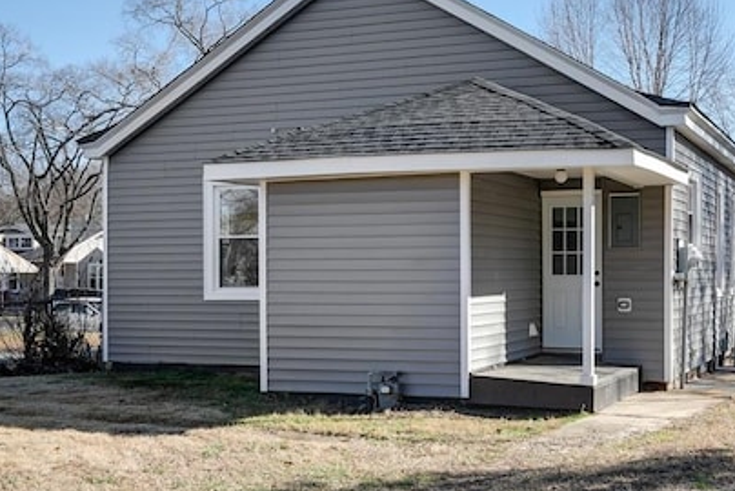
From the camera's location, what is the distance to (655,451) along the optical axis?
26.0 ft

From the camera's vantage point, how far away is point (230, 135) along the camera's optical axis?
1430cm

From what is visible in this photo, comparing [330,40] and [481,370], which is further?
[330,40]

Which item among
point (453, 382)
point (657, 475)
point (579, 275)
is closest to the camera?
point (657, 475)

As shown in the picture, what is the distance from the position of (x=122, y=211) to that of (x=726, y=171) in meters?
9.88

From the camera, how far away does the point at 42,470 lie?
25.1 ft

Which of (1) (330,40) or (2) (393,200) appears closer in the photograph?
(2) (393,200)

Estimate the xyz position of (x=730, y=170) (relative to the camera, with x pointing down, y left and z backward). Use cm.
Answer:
(-129, -618, -1672)

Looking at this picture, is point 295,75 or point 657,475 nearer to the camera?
point 657,475

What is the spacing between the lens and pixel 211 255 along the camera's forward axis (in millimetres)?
14155

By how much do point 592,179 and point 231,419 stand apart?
4375mm

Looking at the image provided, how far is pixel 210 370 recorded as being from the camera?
14.1 meters

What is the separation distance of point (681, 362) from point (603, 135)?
4143 mm

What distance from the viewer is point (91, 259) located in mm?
55658

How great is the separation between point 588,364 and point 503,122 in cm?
273

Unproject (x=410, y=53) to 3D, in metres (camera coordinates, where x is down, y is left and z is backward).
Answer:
(-2.57, -0.57, -13.22)

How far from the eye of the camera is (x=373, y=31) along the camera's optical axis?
1344cm

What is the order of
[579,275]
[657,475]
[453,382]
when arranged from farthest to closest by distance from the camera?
[579,275]
[453,382]
[657,475]

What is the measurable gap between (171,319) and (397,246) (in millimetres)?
4923

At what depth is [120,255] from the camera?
14.8 metres

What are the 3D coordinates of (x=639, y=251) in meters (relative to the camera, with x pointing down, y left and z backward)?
(0.08, -3.36, -12.18)

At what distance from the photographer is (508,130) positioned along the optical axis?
34.1ft

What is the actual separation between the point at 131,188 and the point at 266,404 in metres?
5.22
